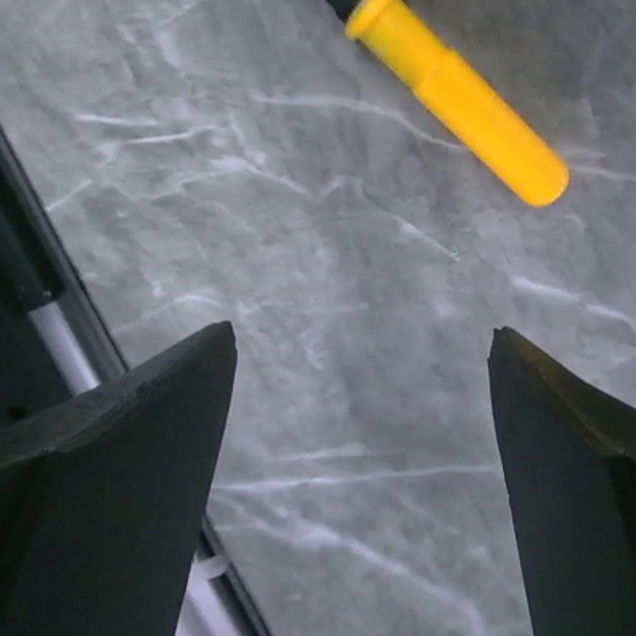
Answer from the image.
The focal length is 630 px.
Are you pointing at the yellow screwdriver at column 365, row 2 closely enough that the miss is under 2.6 centimeters?
[A] Yes
[B] No
B

Suppose you drive the end effector forward by 6.2 centimeters. Would you still come up short of the yellow screwdriver?
[A] Yes
[B] No
A

